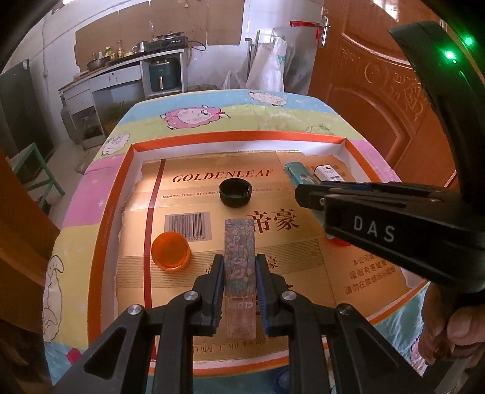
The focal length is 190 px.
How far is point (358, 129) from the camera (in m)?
0.580
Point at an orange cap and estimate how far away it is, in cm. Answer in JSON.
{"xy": [170, 250], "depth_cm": 13.1}
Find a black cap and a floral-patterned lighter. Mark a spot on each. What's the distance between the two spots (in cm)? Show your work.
Black cap: pixel (235, 192), depth ≈ 17.9 cm
Floral-patterned lighter: pixel (239, 258), depth ≈ 11.4 cm
Gap across the image ≈ 4.7 cm
Depth gap = 17.9 - 11.4 = 6.5 cm
Distance = √(gap across the image² + depth gap²) = √(4.7² + 6.5²) = 8.0 cm
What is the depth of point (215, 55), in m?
1.323
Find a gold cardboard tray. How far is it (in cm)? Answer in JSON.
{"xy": [133, 151], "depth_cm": 19.5}
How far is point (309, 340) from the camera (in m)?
0.052
